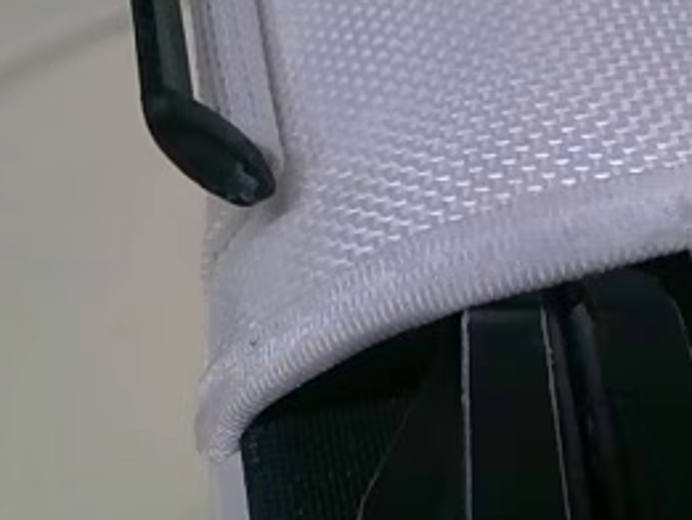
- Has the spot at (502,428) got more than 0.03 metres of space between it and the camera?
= Yes
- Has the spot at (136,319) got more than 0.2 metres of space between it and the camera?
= No
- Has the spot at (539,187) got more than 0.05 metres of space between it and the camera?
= Yes
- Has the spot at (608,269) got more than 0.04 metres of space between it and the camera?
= Yes
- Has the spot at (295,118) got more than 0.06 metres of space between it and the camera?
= Yes
